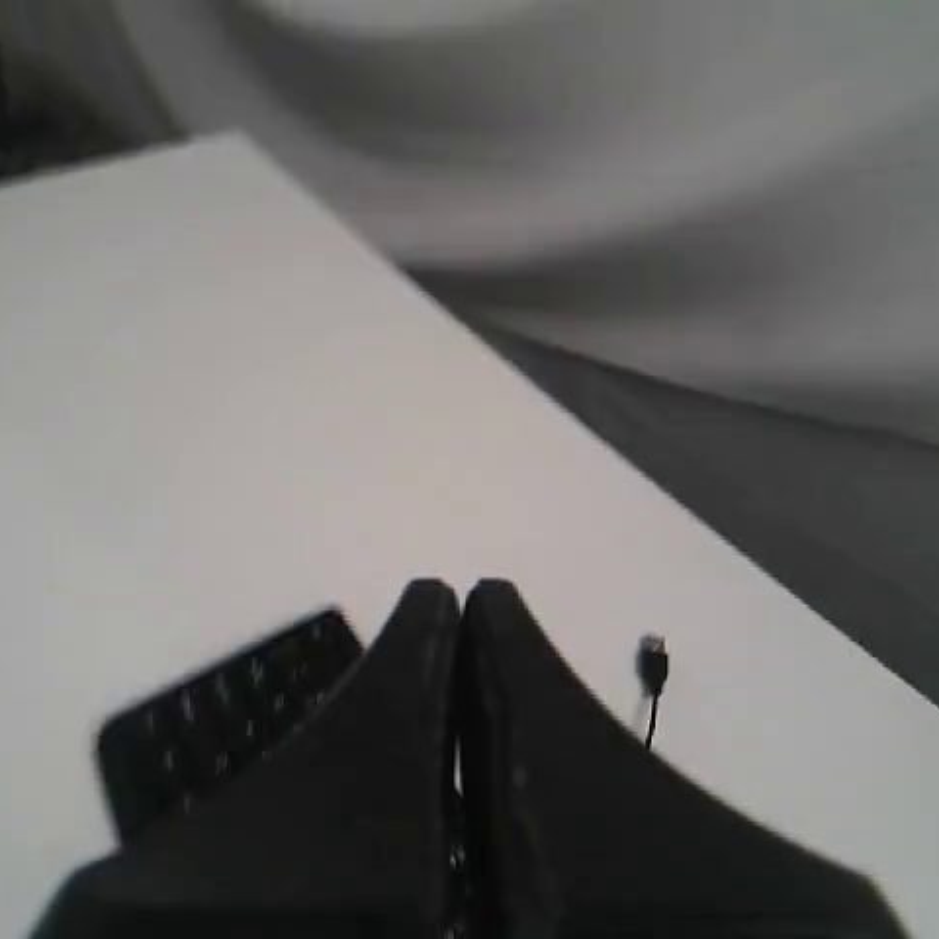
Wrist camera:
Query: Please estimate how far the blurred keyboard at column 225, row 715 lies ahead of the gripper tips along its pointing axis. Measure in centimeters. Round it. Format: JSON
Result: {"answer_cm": 32}
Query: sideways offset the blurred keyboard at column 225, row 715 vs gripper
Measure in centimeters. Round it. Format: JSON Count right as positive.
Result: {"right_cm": -11}
